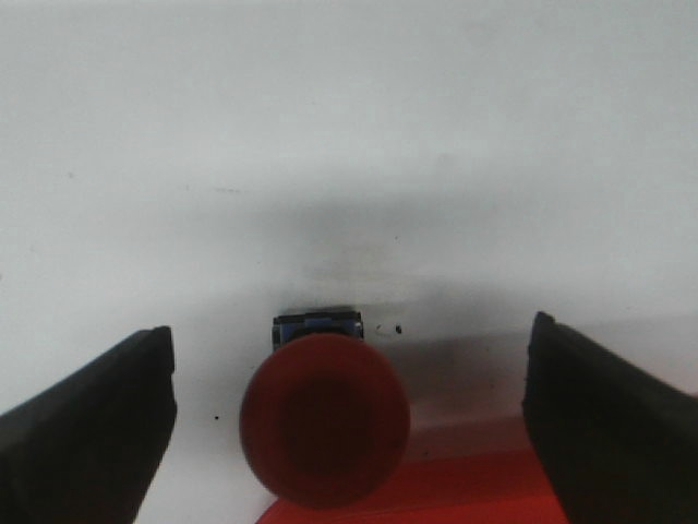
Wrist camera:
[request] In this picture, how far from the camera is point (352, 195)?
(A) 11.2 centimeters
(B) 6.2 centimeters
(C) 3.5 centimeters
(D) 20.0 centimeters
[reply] (D) 20.0 centimeters
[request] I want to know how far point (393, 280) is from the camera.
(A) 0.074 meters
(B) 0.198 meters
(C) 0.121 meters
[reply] (B) 0.198 meters
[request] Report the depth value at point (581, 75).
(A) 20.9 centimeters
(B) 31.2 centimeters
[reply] (A) 20.9 centimeters
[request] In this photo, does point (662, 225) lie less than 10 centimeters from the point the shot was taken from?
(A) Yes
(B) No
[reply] (B) No
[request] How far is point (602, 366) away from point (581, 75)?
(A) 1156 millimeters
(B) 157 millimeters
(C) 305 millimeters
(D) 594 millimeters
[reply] (B) 157 millimeters
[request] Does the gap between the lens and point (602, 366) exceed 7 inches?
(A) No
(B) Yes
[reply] (A) No
